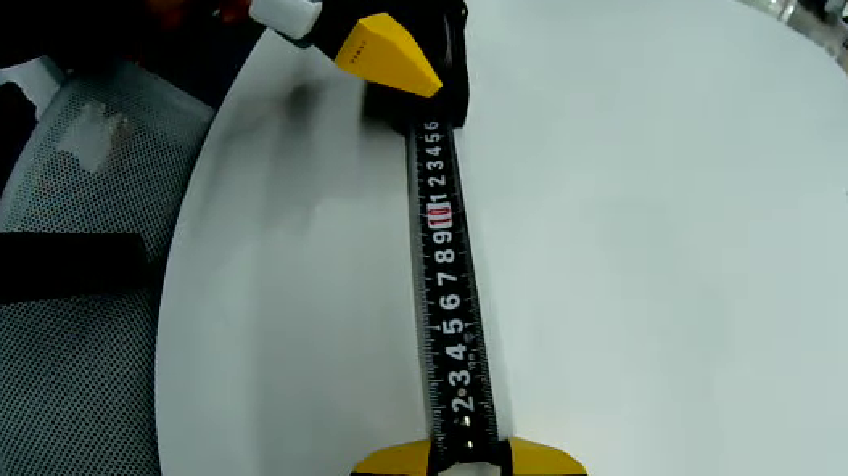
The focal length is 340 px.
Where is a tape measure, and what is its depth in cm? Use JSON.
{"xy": [464, 433], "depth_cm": 10.8}
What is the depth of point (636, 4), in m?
0.250
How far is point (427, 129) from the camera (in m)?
0.163
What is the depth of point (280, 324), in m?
0.148
